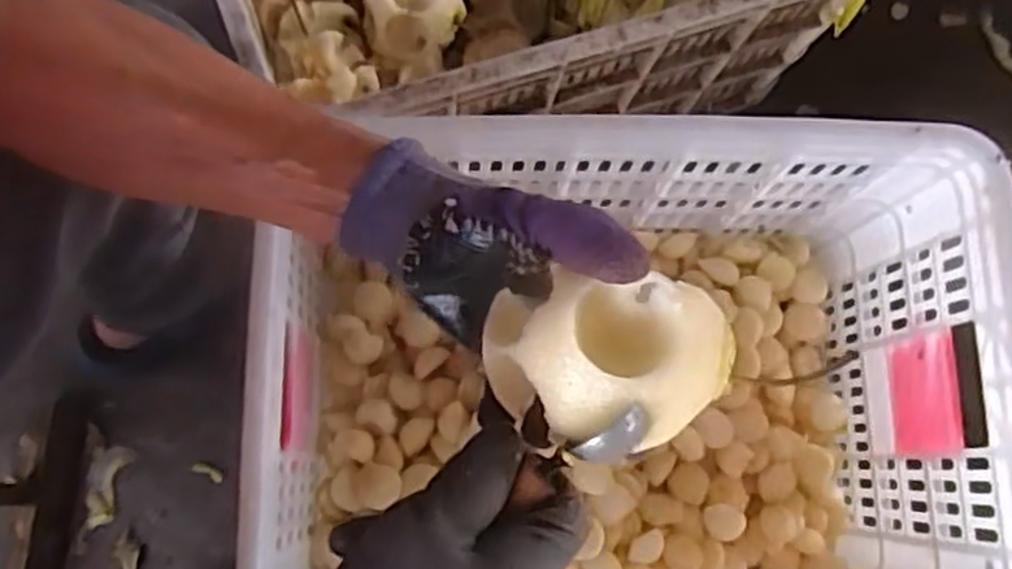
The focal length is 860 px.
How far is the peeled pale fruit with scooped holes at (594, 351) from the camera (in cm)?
33.4
